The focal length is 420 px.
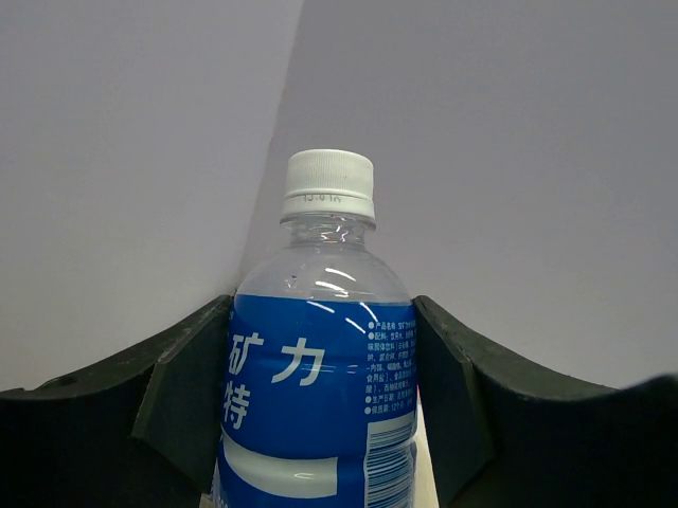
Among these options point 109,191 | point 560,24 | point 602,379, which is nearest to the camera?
point 109,191

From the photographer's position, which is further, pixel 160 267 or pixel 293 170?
pixel 160 267

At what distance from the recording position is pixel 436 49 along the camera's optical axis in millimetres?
476

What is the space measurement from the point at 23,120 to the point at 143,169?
12.6 cm

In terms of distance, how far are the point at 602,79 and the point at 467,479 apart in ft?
1.60

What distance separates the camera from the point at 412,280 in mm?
623

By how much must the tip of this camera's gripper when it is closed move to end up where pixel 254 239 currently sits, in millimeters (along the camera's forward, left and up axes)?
(543, 140, 50)

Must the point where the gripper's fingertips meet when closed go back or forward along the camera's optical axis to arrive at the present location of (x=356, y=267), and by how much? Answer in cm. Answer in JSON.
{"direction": "back", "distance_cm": 2.5}

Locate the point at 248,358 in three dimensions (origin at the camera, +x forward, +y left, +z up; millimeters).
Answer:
(113, 26, -27)

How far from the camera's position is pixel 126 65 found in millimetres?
311

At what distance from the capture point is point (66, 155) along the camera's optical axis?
300mm

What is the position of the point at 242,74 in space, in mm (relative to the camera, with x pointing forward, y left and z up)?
(457, 111, 206)

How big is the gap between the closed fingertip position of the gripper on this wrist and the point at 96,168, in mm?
282

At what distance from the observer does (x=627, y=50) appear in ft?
1.36

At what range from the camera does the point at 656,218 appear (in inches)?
18.65

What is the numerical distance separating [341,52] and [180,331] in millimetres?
496

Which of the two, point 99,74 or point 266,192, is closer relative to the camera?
point 99,74

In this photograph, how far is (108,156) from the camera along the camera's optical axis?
337 mm

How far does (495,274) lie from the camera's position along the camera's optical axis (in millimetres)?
574

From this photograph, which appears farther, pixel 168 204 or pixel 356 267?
pixel 168 204

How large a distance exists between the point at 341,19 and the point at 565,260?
1.354 ft

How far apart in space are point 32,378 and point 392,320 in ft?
1.36

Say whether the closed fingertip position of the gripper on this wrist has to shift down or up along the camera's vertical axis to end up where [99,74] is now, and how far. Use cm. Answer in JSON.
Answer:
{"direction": "up", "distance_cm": 14.9}

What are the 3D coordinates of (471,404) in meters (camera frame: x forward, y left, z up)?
(0.083, -0.026, -0.029)

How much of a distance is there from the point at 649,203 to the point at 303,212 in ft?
1.64

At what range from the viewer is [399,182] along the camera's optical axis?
56.4 cm

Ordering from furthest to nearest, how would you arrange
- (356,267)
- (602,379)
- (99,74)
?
(602,379), (99,74), (356,267)
